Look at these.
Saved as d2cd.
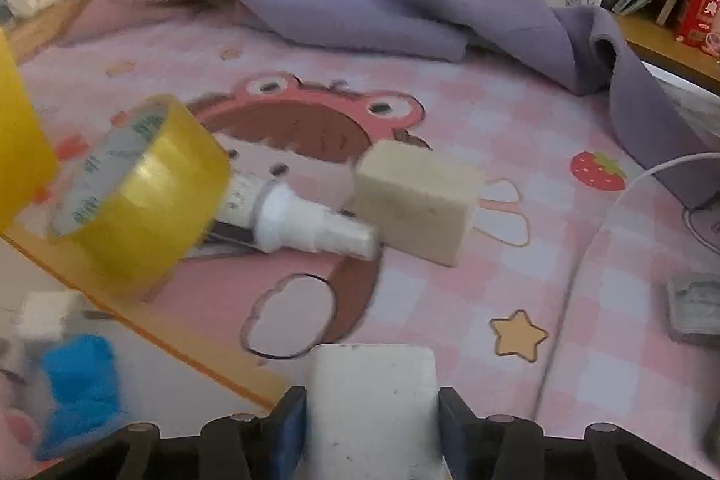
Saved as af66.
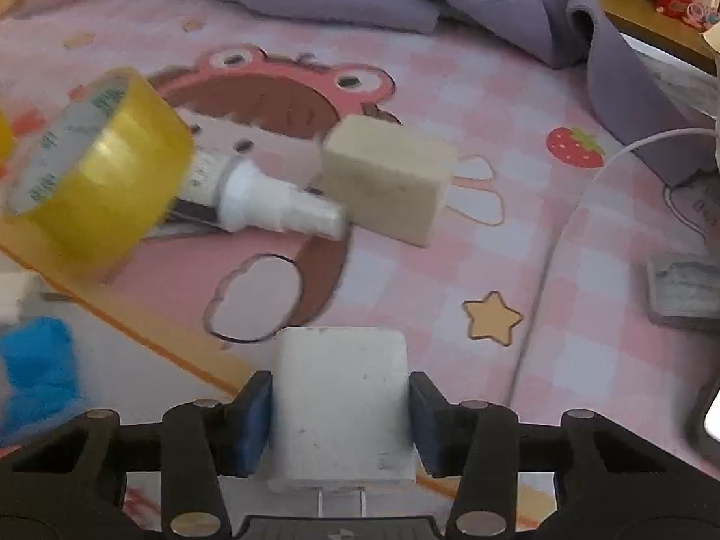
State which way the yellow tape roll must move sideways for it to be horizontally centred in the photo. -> right
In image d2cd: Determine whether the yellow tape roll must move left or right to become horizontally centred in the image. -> right
